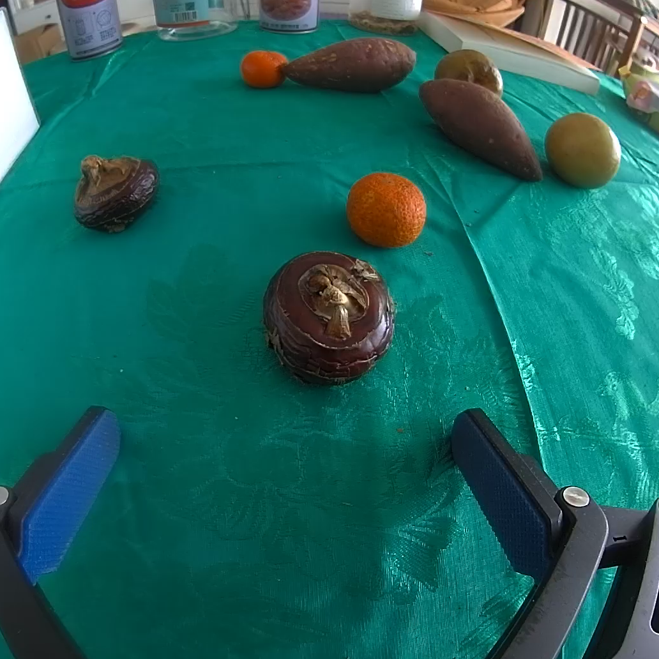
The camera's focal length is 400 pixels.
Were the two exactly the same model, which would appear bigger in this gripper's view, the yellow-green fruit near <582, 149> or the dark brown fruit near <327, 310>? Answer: the dark brown fruit
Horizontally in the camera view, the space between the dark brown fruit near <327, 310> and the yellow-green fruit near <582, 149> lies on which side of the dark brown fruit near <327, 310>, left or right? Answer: right
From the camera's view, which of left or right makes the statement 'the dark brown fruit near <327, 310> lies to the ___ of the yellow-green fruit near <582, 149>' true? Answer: left
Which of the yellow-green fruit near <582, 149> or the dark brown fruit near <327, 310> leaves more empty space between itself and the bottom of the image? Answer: the yellow-green fruit
